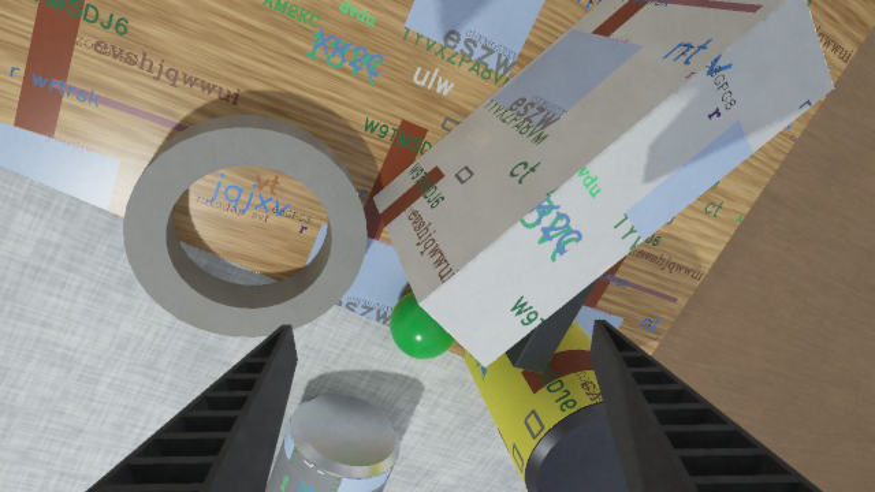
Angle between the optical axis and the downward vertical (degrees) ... 30°
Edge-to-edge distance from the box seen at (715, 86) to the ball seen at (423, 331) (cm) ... 1.8 centimetres
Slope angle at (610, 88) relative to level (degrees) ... 90°
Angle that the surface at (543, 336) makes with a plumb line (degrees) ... 89°
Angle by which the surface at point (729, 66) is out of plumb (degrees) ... 90°
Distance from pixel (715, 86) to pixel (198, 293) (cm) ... 24.2 centimetres
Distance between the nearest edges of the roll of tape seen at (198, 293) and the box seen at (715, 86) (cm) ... 0.8 centimetres
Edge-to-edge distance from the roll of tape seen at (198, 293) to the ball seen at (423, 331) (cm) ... 3.3 centimetres
